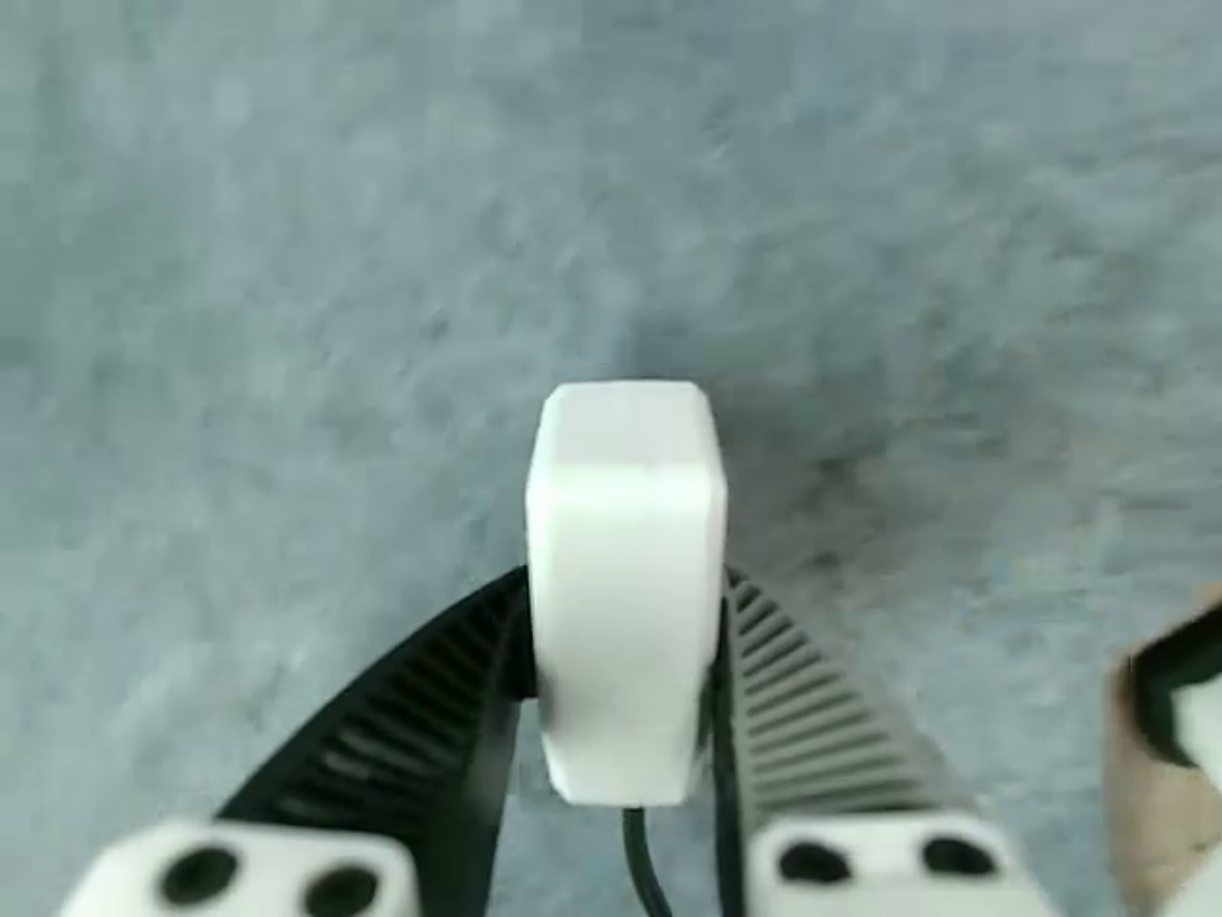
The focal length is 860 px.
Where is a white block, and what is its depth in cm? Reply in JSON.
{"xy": [625, 488], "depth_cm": 9.2}
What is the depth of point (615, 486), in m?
0.092
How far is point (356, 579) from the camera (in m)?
0.135
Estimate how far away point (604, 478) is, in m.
0.092
